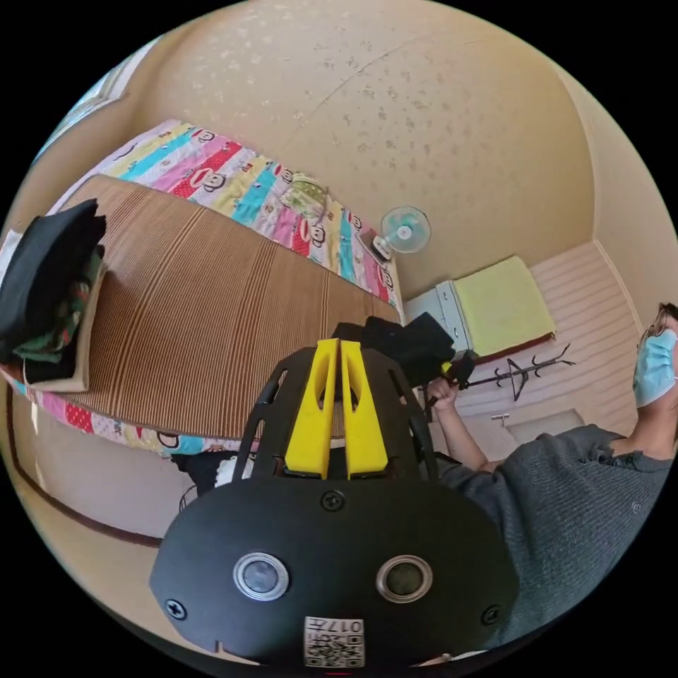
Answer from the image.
What is the depth value of the surface at (x=179, y=436)?
[A] 24.2 centimetres
[B] 49.9 centimetres
Answer:
[B]
